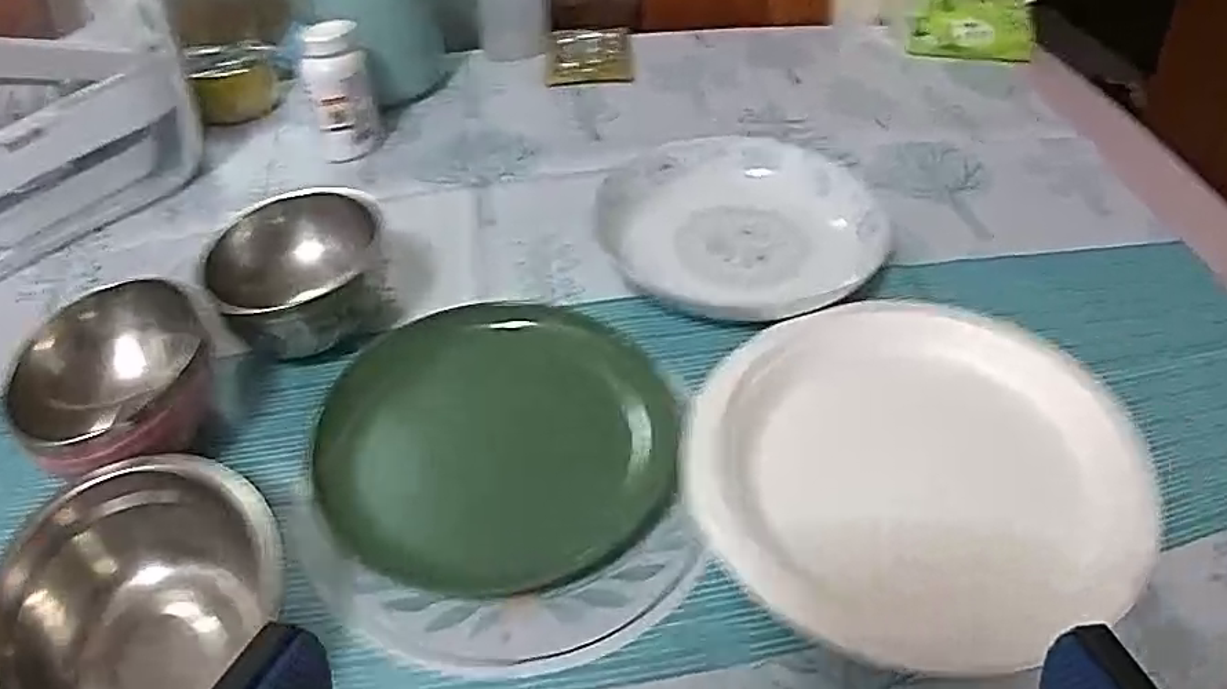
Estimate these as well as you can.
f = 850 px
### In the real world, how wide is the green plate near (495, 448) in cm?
17.2 centimeters.

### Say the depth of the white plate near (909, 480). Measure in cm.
38.8 centimeters.

